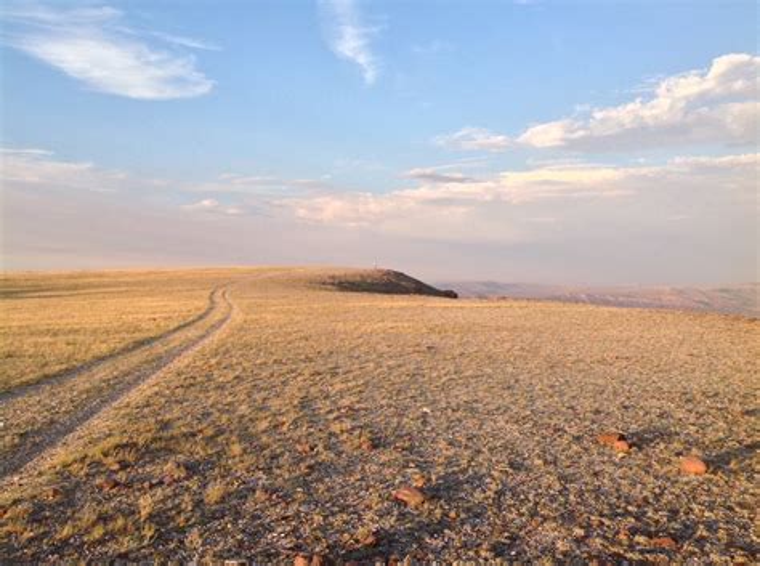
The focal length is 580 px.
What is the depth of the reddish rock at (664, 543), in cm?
761.3
